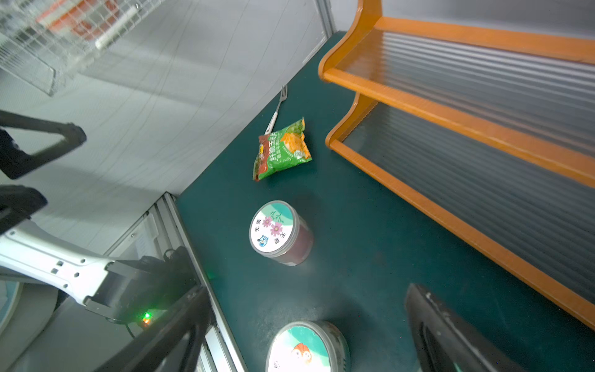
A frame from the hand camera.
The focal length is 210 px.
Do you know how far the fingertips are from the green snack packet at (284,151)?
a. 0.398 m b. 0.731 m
a. 0.398 m
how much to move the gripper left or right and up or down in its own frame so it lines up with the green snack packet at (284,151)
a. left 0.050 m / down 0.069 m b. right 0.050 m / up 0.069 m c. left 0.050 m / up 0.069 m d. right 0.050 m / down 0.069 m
a. left 0.050 m / down 0.069 m
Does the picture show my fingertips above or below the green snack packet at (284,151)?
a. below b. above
a. below
